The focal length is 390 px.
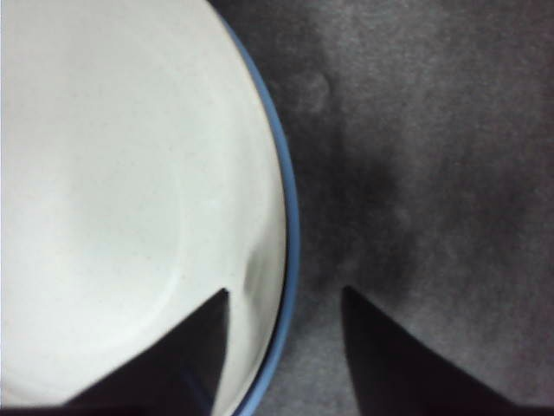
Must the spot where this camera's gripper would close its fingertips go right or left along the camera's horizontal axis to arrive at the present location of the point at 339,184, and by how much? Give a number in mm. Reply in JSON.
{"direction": "right", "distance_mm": 18}

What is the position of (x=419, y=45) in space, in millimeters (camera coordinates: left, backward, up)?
(-43, -125, 51)

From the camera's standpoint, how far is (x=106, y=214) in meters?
0.145

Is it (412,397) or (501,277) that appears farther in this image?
(501,277)

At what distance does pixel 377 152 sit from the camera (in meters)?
0.129

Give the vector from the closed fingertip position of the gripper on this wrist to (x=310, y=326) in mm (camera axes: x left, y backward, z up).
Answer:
(-8, -14, -12)

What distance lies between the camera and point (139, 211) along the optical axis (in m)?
0.140

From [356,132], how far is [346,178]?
0.052 ft

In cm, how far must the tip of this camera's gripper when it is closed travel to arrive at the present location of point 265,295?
0.7

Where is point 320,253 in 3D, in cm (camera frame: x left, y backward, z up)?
(-1.3, -13.6, -1.6)

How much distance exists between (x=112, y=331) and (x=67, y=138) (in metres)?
0.075

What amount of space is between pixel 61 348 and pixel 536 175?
7.21 inches

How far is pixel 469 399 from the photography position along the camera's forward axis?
0.221 feet

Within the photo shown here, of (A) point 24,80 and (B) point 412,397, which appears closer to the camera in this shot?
(B) point 412,397

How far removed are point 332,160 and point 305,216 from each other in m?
0.021

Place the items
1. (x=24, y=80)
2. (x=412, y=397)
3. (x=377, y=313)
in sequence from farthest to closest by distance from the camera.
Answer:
(x=24, y=80) → (x=377, y=313) → (x=412, y=397)

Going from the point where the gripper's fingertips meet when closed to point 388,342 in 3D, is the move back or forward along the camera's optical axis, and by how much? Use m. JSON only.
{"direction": "back", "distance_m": 0.037}

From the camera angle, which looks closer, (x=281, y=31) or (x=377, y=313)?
(x=377, y=313)

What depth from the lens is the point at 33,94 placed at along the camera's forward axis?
151 mm

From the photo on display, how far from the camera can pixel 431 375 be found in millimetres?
74

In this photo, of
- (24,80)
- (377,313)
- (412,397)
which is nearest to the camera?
(412,397)

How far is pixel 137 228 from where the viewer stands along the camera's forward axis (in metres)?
0.141

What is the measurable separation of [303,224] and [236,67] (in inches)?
2.21

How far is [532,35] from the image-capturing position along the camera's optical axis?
11.5 cm

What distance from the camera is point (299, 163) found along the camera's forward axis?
0.449 ft

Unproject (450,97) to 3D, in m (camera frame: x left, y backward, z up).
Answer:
(-0.052, -0.122, 0.034)

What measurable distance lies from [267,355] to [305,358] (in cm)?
1.7
